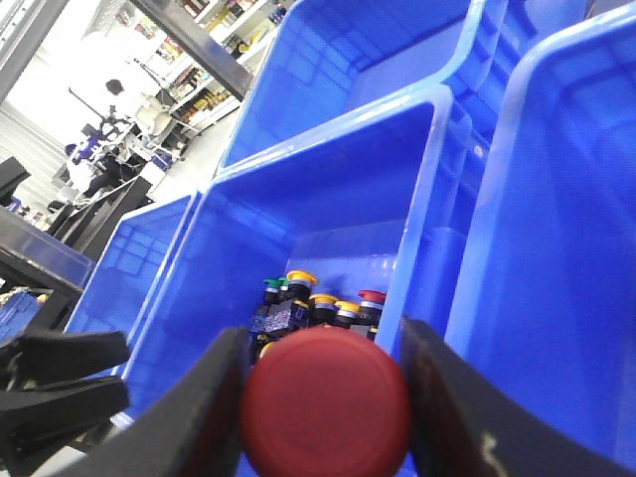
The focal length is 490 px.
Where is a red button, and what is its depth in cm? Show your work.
Position in the image: (325, 407)
Edges: (241, 401), (407, 401)
Size in pixels = 407 - 241 = 166 px
True size ≈ 3.4 cm
Distance from the camera = focal length · true size / size in pixels = 490 · 3.4 / 166 = 10.0 cm
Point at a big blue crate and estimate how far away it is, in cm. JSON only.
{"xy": [542, 320], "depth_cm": 28.3}
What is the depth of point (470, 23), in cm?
38.1
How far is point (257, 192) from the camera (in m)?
0.64
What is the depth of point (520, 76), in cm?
30.8
